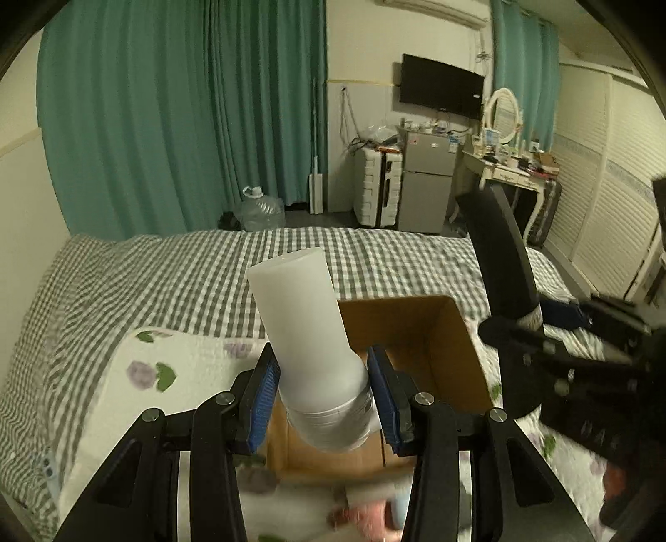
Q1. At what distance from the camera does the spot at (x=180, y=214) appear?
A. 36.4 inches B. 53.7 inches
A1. B

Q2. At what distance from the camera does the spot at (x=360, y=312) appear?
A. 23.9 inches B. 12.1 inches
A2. B

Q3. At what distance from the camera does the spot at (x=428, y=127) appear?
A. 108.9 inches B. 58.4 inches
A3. B

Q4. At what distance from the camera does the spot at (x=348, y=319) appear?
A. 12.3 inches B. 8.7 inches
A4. A

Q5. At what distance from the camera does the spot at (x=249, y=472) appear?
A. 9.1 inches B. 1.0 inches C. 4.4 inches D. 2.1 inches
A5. A

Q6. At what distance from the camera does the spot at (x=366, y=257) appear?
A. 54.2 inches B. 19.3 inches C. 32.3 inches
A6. B

